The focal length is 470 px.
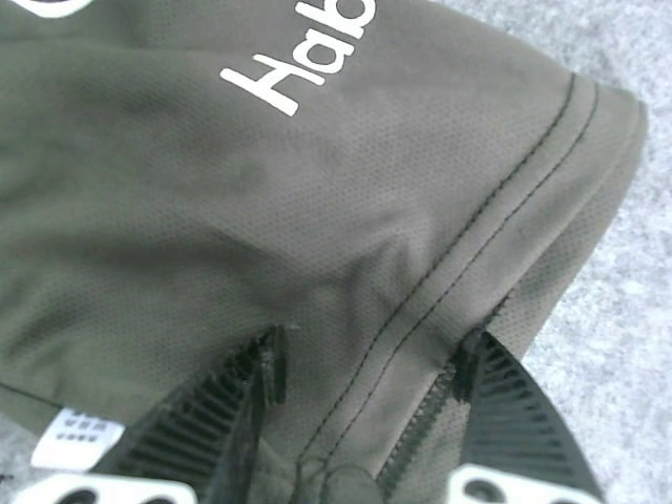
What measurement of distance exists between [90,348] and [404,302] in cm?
8.0

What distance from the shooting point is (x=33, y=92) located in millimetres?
128

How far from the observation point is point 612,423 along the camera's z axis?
0.448 feet

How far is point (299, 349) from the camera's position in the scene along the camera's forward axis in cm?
12.5

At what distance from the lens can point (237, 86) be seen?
0.413 feet

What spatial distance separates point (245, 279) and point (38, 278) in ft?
0.176

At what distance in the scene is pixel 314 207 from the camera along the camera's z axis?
0.398 ft

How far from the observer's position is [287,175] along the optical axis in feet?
0.411

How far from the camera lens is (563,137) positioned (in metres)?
0.121

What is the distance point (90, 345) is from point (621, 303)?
0.145 meters

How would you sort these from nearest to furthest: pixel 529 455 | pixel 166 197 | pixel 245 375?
pixel 529 455
pixel 245 375
pixel 166 197

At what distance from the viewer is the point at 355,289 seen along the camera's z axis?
0.123 m

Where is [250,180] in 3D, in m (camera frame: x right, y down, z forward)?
(-0.025, -0.019, 0.125)

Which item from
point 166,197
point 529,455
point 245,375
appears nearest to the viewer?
point 529,455

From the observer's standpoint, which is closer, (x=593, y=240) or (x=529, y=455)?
(x=529, y=455)

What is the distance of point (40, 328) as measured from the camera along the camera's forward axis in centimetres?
11.9

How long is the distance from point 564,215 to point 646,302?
0.136 ft

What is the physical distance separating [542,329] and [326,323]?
0.208ft

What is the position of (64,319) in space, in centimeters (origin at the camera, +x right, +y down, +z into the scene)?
(-7.0, 1.7, 11.9)

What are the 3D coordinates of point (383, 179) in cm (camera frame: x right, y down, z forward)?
(1.0, -1.9, 12.0)

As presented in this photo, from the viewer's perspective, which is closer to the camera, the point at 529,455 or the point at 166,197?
the point at 529,455

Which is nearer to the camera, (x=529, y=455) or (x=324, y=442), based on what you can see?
(x=529, y=455)

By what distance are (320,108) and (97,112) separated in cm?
6.2
